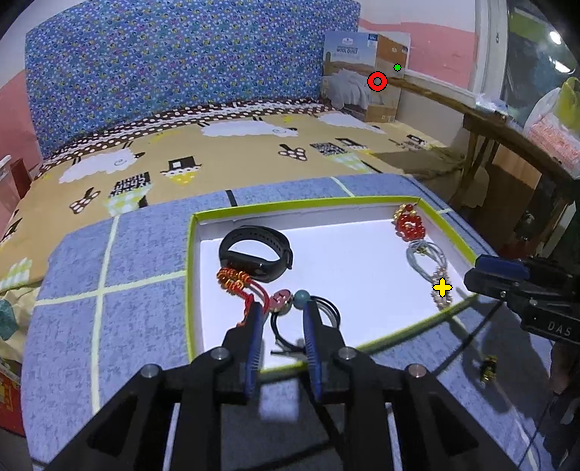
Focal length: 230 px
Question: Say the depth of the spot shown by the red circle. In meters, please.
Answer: 0.948 meters

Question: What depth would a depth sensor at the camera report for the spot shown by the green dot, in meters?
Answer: 0.934 meters

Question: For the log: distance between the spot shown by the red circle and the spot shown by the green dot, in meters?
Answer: 0.198 meters

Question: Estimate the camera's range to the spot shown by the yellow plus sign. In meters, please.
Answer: 0.197 meters

